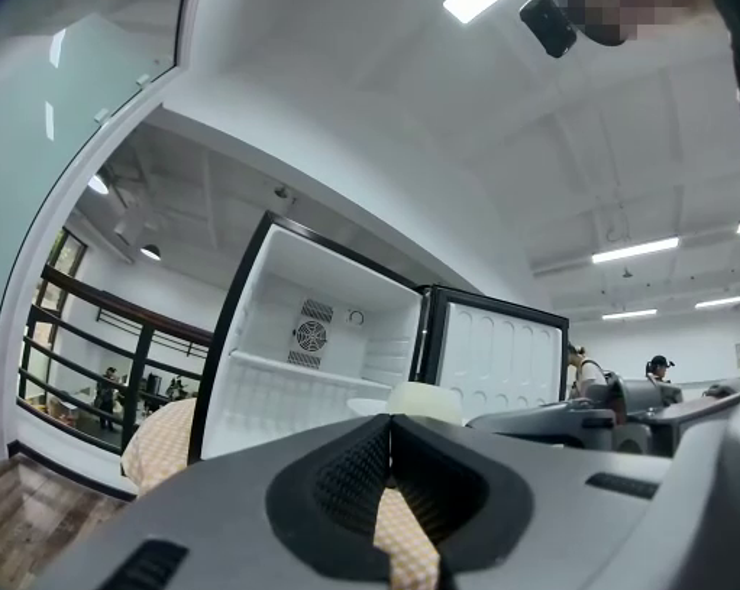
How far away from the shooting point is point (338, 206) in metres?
1.638

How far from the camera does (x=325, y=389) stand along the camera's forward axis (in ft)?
1.870

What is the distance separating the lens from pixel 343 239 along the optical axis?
338.4cm

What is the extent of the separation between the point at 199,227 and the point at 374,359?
4.261 m

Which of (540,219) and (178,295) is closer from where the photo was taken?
(540,219)

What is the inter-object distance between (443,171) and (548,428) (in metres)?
2.909

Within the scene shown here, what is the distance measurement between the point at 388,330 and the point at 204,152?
10.049 ft

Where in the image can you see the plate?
[368,408]

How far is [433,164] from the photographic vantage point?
91.45 inches

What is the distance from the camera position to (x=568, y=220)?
103.16 inches

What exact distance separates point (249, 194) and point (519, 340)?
10.900 feet

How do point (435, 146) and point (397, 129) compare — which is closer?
point (397, 129)

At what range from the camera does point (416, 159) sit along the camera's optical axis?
216.4cm

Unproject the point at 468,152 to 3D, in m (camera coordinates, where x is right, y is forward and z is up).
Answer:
(1.206, 2.353, 1.815)

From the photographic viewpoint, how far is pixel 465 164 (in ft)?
8.192

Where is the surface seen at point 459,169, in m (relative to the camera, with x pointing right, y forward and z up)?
(1.177, 2.602, 1.698)

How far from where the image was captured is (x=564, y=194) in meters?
2.325
